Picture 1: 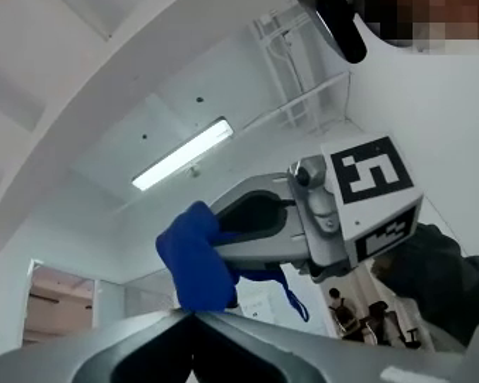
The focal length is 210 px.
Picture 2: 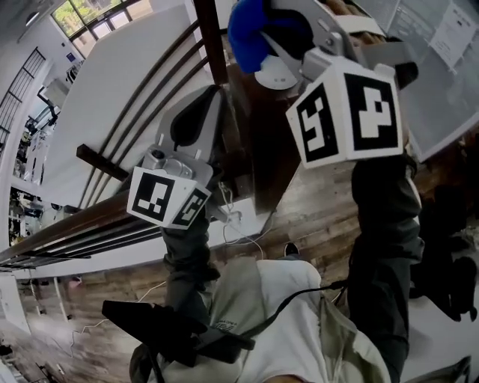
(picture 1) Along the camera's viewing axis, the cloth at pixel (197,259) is 16 centimetres out.
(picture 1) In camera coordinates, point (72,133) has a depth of 75 centimetres.
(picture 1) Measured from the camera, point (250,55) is 213 centimetres away.
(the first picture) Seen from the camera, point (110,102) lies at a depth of 73 centimetres.
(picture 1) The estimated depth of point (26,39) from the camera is 104 centimetres.
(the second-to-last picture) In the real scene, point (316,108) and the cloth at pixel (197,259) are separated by 283 centimetres, point to point.
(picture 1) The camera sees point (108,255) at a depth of 261 centimetres.
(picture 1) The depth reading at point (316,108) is 258 centimetres.
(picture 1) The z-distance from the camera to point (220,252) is 18 centimetres.
